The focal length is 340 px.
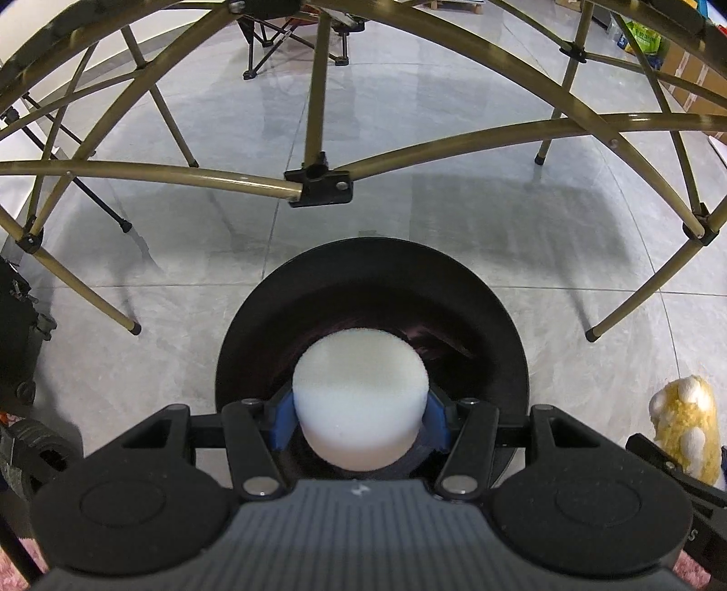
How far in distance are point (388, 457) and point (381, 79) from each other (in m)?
1.008

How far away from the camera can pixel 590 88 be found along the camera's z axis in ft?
2.797

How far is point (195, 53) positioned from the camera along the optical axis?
1.114 metres

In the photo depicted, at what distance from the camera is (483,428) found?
84mm

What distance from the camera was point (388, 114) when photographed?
0.750 m

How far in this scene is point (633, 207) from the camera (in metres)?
0.607

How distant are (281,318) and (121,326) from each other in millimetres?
509

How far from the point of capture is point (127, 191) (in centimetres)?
71.6

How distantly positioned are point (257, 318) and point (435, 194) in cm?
49.6

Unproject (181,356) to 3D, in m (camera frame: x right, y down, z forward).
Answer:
(-0.309, 0.088, 0.519)

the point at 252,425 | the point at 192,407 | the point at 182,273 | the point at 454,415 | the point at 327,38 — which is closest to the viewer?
the point at 252,425

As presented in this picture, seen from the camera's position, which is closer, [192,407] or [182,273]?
[192,407]

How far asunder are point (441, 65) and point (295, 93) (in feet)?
1.566

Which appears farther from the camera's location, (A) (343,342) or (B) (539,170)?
(B) (539,170)

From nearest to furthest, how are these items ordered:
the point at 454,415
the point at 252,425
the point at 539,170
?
the point at 252,425, the point at 454,415, the point at 539,170

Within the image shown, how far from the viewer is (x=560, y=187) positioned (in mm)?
632

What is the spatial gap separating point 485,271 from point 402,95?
570 millimetres

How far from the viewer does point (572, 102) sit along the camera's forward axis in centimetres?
14.0

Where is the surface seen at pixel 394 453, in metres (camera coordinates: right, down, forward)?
(0.012, 0.055, 0.118)

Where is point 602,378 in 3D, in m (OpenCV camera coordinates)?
(0.405, 0.125, 0.459)

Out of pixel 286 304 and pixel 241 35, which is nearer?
pixel 286 304

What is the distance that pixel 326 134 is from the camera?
72.6cm

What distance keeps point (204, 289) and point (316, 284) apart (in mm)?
398
